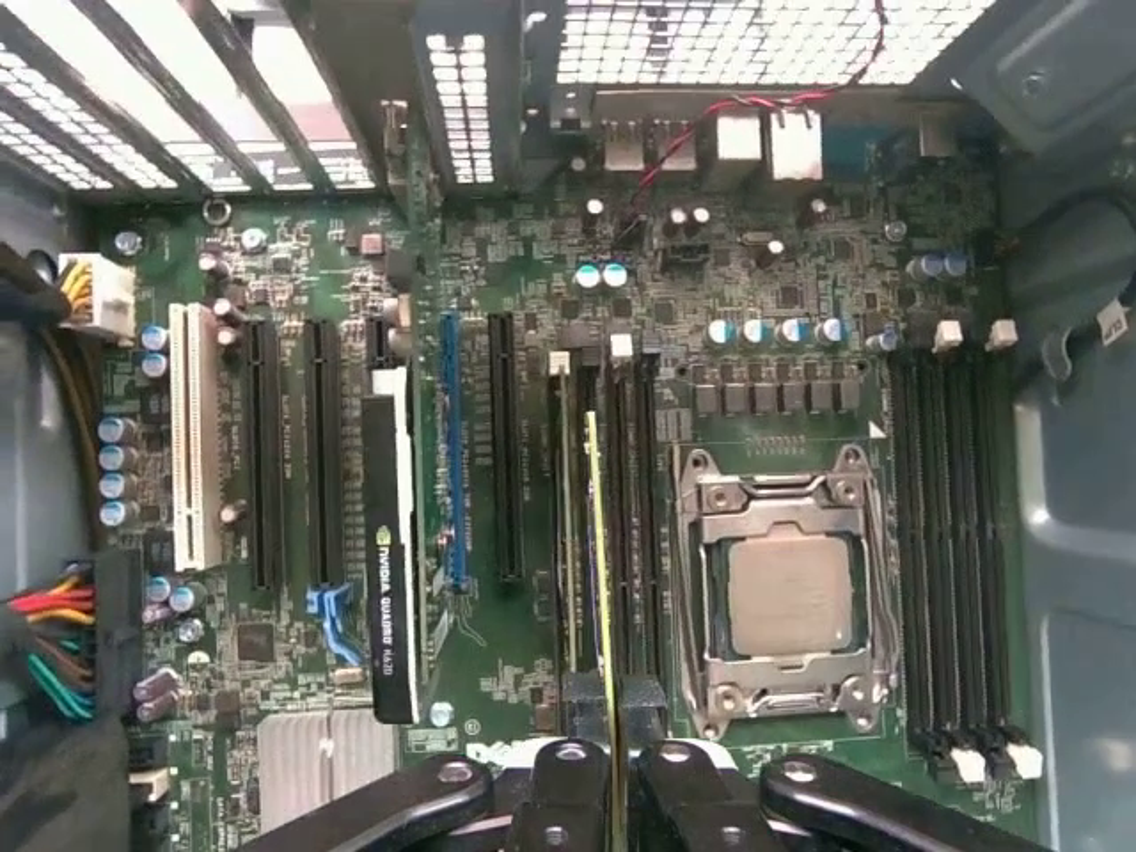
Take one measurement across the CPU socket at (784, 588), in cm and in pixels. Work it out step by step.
Actual size ≈ 8.3 cm
Opposite edges: (780, 475), (789, 714)
Size in the image = √((789 - 780)² + (714 - 475)²) = 239 px
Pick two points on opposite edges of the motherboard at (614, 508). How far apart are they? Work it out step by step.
Actual size ≈ 31.4 cm
Opposite edges: (113, 537), (1012, 486)
Size in the image = √((1012 - 113)² + (537 - 486)²) = 900 px
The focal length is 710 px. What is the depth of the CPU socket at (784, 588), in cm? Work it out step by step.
Distance from the camera = focal length × actual size / size in the image = 710 × 8.3 / 239 = 24.7 cm
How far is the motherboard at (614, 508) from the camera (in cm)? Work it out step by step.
Distance from the camera = focal length × actual size / size in the image = 710 × 31.4 / 900 = 24.8 cm
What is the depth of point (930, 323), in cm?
25.0
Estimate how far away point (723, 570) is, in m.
0.244
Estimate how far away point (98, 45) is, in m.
0.152
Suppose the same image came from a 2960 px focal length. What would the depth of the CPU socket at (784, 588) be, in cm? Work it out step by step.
Distance from the camera = focal length × actual size / size in the image = 2960 × 8.3 / 239 = 102.8 cm
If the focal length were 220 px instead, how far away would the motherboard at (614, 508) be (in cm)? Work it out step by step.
Distance from the camera = focal length × actual size / size in the image = 220 × 31.4 / 900 = 7.7 cm
